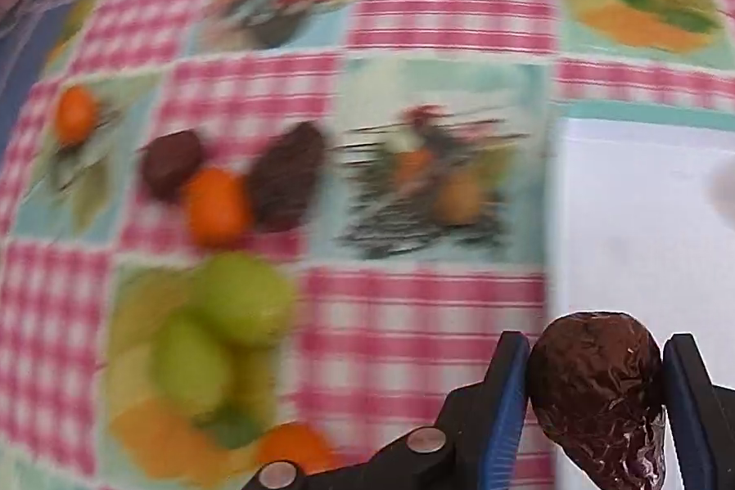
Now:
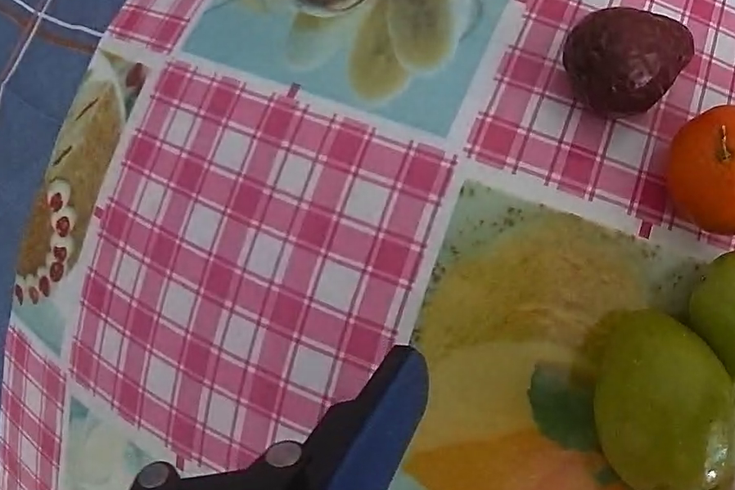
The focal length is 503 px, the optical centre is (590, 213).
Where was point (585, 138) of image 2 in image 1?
[170, 219]
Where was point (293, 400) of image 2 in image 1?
[68, 402]
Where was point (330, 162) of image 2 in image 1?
[69, 273]
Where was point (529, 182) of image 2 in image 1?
[145, 254]
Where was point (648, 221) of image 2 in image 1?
[197, 257]
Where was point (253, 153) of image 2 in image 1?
[43, 278]
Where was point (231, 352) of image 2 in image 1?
[45, 384]
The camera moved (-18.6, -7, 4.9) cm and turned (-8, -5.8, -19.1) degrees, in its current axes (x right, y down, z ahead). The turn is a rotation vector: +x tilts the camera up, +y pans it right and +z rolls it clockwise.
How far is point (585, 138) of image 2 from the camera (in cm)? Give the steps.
In image 1: (170, 219)
Lens distortion: too large to triangulate
Estimated depth ≈ 16.0 cm
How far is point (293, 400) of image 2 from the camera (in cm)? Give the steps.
In image 1: (68, 402)
Lens distortion: too large to triangulate
Estimated depth ≈ 12.3 cm
